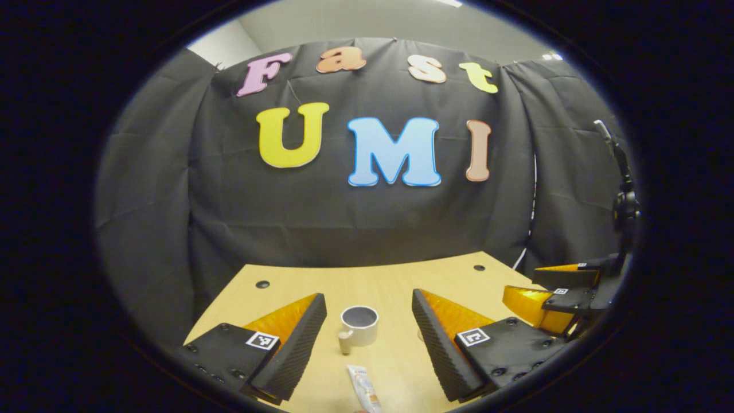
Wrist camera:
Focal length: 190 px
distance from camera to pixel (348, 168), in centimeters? 68.6 cm
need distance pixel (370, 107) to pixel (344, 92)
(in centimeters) 14.3 cm
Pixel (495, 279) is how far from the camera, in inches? 20.7 in
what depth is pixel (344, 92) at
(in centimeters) 61.5 cm
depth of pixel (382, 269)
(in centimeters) 68.1 cm
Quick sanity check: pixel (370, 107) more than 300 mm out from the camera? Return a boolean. True
